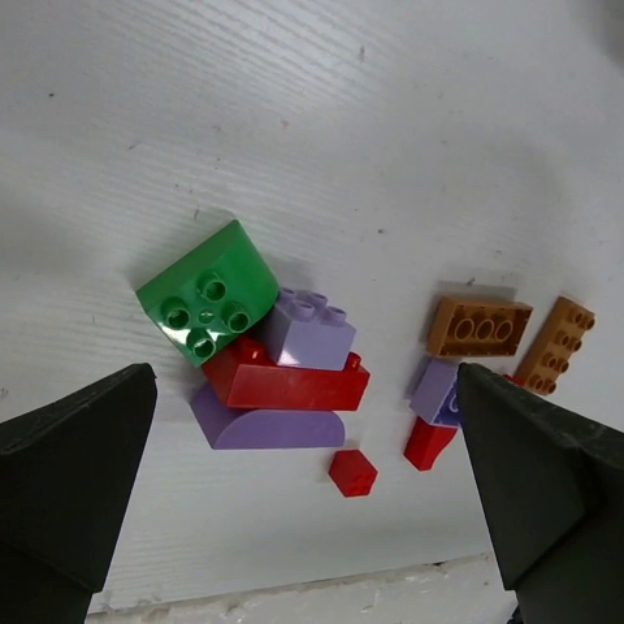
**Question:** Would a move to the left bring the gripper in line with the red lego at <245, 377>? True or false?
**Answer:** true

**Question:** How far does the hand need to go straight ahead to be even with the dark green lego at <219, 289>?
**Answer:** 1.6 in

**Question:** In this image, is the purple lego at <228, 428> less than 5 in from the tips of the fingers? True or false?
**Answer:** true

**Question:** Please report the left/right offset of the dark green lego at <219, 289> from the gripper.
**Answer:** left: 1.2 in

